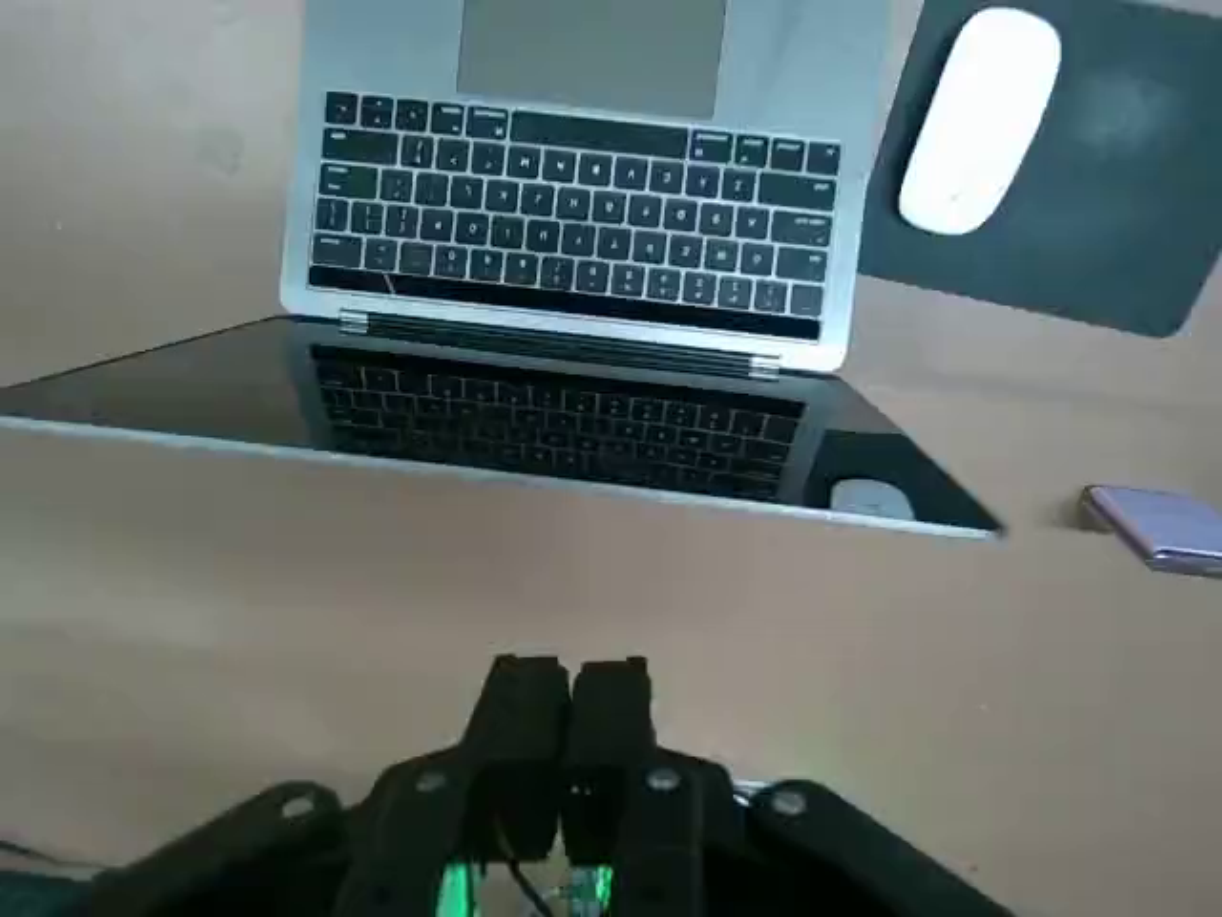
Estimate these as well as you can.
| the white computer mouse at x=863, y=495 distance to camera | 0.220m. |
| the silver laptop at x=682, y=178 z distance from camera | 0.384m. |
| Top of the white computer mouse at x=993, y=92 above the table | 0.026m. |
